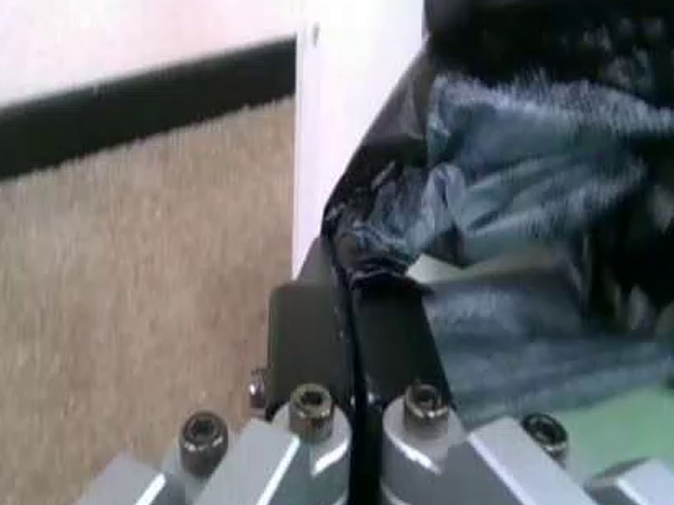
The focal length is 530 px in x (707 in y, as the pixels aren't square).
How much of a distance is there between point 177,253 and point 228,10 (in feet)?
0.609

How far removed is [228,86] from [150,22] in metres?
0.095

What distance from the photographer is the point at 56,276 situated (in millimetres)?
374

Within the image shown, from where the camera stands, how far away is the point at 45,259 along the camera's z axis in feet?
1.249

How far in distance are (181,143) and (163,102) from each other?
0.032 m

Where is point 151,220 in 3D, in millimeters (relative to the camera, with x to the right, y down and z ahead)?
(-153, -20, 425)

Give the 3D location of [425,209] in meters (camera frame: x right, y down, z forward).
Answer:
(0.019, -0.007, 0.116)

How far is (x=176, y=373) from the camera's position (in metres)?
0.349

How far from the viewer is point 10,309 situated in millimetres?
350

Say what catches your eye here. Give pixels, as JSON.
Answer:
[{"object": "bag", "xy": [617, 100]}]

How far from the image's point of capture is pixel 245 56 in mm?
518

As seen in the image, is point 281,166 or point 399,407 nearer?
point 399,407

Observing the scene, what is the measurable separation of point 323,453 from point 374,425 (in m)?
0.012

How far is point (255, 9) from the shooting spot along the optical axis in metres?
0.503

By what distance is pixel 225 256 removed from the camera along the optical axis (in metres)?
0.419

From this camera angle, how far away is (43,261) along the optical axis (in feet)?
1.243

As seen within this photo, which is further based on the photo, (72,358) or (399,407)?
(72,358)

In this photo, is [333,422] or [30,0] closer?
[333,422]
